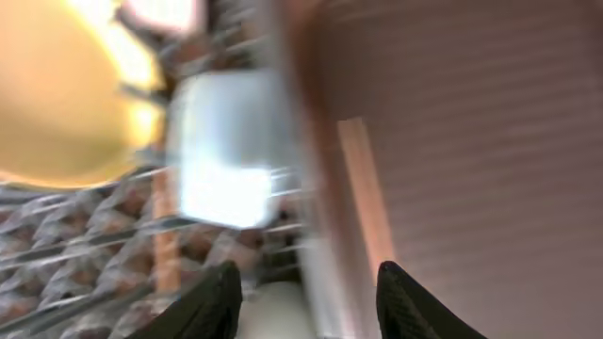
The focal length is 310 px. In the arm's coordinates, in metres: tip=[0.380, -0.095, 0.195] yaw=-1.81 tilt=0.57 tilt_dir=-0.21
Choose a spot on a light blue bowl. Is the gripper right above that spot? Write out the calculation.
Light blue bowl: pixel (231, 141)
Where the gripper would land: (305, 229)
Offset right in the image ≈ -0.042 m
Offset up in the image ≈ 0.059 m
Image right, in the arm's axes = (cos(yaw), sin(yaw)) = (cos(-1.81), sin(-1.81)) = (-0.237, -0.972)
Image up, in the arm's axes = (-sin(yaw), cos(yaw)) = (0.972, -0.237)
Move = offset right × image right + offset up × image up = -0.042 × (-0.237, -0.972) + 0.059 × (0.972, -0.237) = (0.067, 0.027) m
Target = tip + move = (0.380, -0.095) + (0.067, 0.027) = (0.447, -0.068) m
Length of the move = √(0.067² + 0.027²) = 0.072 m
Lined up (within 0.02 m)? 0.072 ≥ 0.02, so no
